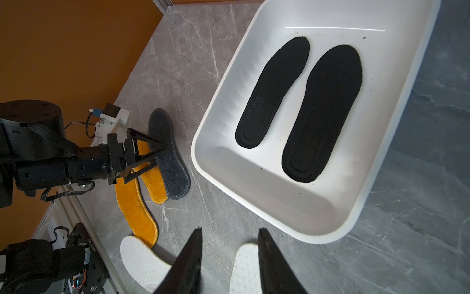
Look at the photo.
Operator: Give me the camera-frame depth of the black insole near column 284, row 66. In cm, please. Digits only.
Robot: 32.6
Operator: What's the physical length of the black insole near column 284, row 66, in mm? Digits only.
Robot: 238
